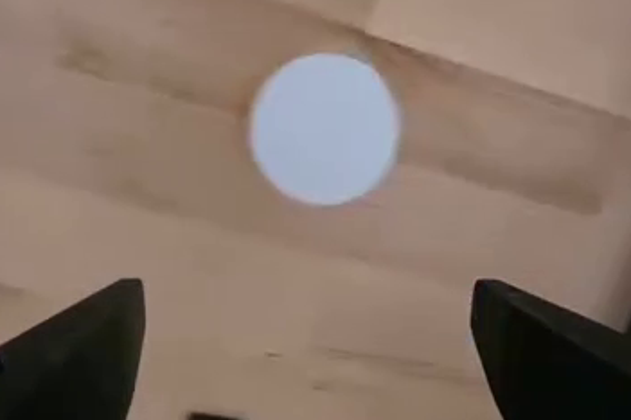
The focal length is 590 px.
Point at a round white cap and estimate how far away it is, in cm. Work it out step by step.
Location: (326, 113)
Endpoints: (325, 54), (325, 205)
Apparent size = 205 - 54 = 151 px
Actual size: about 4.4 cm
Distance = focal length * actual size / apparent size = 590 * 4.4 / 151 = 17.2 cm
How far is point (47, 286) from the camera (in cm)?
24.1
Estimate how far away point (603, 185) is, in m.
0.26
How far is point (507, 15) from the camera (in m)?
0.23
